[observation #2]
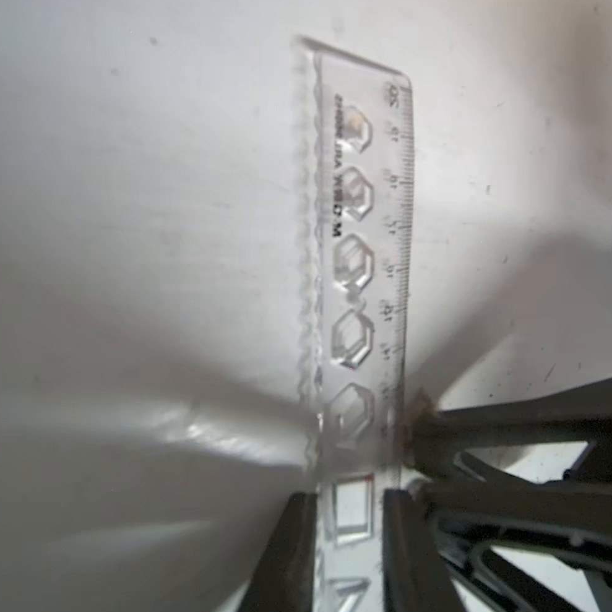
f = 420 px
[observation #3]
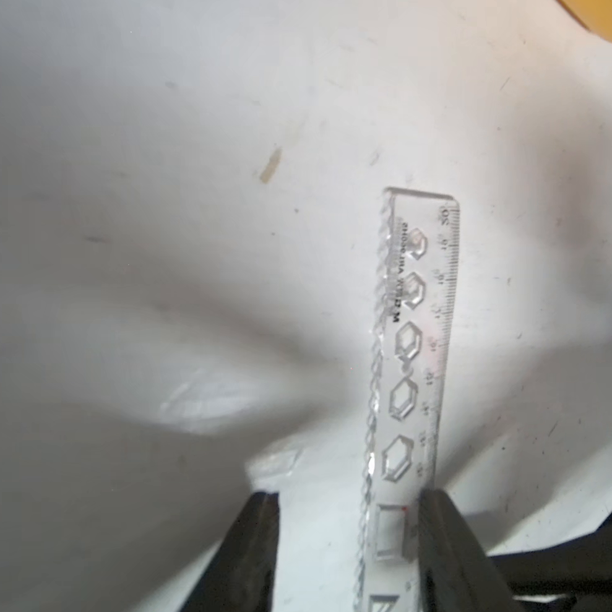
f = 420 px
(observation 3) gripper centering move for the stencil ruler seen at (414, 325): right: 2 cm, up: 2 cm
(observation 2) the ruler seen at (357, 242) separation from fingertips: 6 cm
